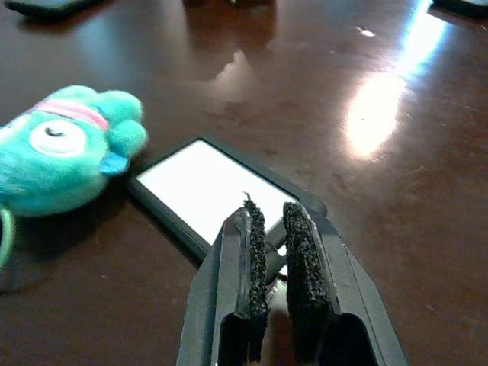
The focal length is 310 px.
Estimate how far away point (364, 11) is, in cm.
36.5
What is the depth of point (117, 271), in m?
0.13
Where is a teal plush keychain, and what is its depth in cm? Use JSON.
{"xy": [77, 140], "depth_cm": 14.2}
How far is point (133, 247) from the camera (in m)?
0.14
